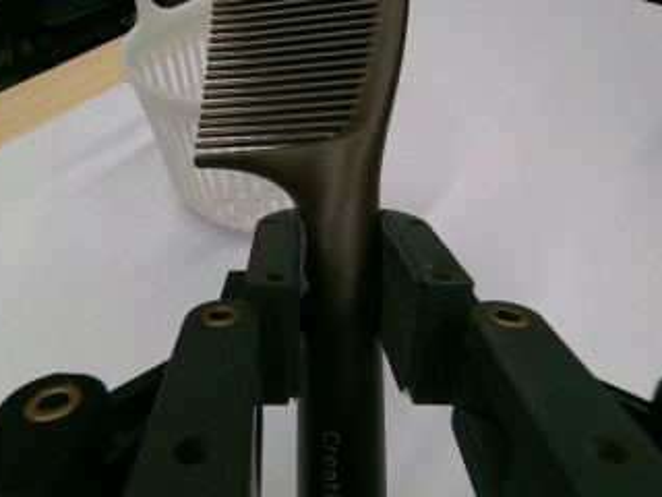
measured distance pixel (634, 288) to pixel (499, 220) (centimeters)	7.4
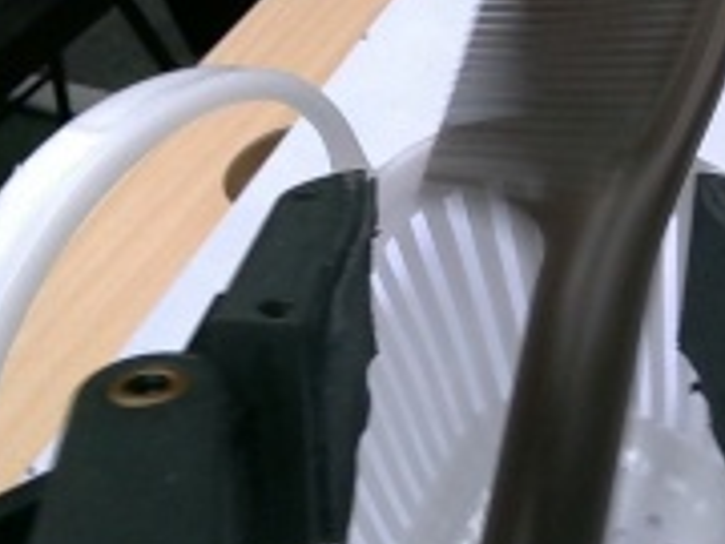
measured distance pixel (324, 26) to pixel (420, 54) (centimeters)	6.7
